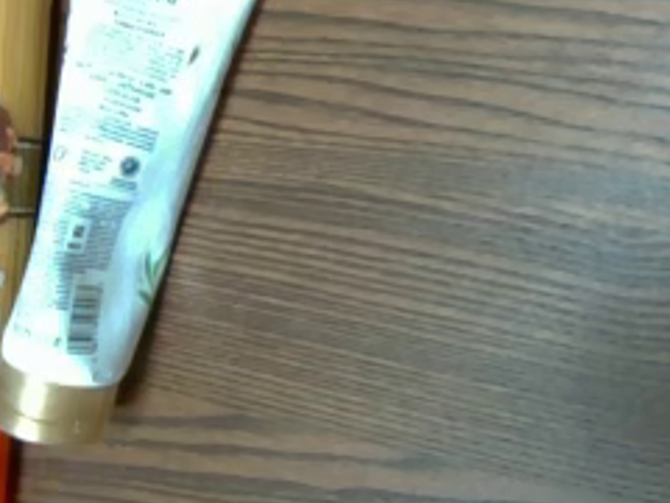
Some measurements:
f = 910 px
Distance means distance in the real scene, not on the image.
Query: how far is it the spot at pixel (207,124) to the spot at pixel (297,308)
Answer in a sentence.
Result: It's about 8.0 cm.
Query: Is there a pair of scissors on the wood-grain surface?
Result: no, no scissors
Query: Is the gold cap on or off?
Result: on, closed
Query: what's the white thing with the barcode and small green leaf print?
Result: a squeeze tube
